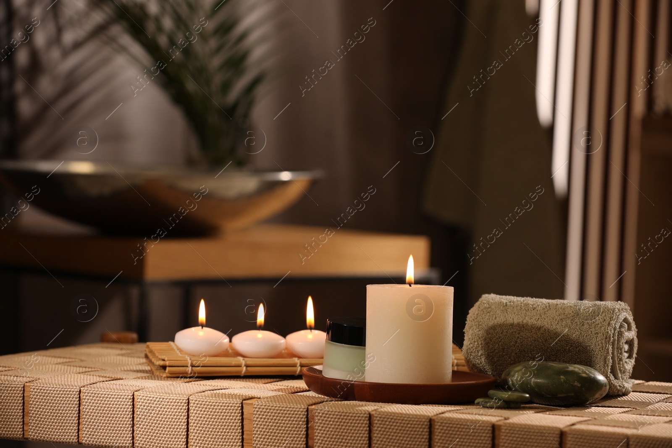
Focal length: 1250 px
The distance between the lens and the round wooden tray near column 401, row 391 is 99.1 centimeters.
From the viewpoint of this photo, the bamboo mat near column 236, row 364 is 110.5 centimeters away.
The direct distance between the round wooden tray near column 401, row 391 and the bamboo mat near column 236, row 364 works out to 18.1 centimeters.
